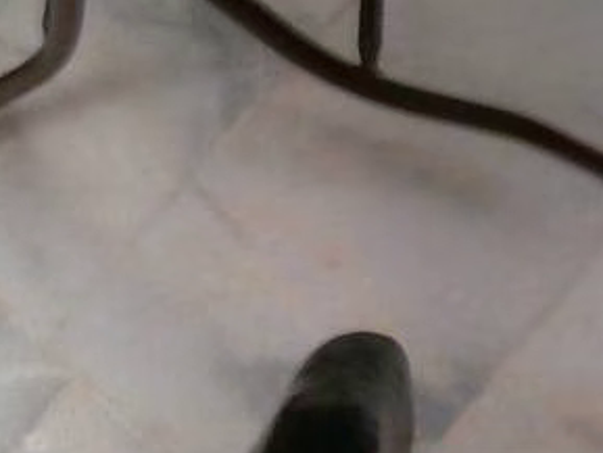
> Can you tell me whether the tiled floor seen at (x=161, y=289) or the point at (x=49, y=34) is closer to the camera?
The point at (x=49, y=34), it seems.
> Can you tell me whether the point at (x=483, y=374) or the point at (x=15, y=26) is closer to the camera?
The point at (x=483, y=374), it seems.
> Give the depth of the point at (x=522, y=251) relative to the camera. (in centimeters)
Somewhere near 68.8 centimeters.
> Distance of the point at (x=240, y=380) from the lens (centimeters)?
Approximately 70.1 centimeters.
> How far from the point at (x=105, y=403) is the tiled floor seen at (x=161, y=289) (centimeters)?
Straight line: 10.7 centimeters.
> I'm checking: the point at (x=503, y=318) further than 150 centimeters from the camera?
No
